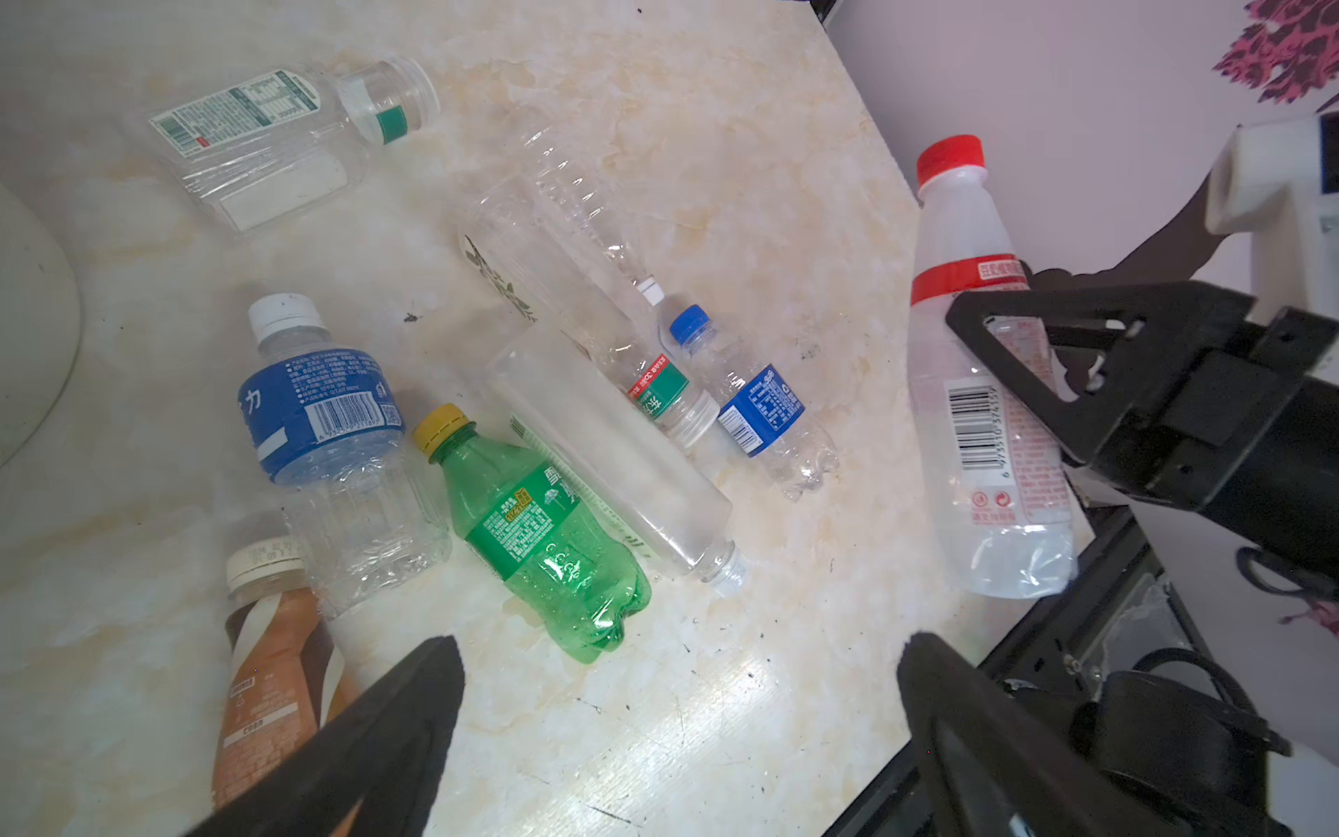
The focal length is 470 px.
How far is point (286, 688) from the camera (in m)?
0.209
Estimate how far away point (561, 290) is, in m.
0.302
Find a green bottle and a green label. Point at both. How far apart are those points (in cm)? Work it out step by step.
Green bottle: pixel (569, 570), depth ≈ 25.5 cm
Green label: pixel (513, 530), depth ≈ 24.9 cm
Difference across the image ≈ 3.6 cm
Depth difference = 25.5 − 24.9 = 0.6 cm
Distance = √(difference across the image² + depth difference²) = √(3.6² + 0.6²) = 3.6 cm
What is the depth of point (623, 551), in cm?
28.1
